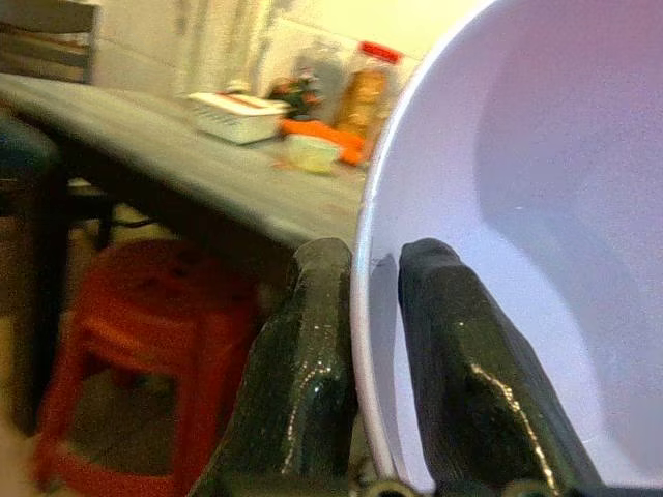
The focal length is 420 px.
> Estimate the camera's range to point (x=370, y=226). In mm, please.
approx. 73 mm
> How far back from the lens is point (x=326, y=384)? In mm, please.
approx. 57 mm
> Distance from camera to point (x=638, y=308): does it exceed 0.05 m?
yes
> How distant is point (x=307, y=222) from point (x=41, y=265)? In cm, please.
approx. 64.5 cm
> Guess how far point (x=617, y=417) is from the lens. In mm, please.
approx. 117 mm
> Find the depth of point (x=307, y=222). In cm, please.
approx. 47.2 cm
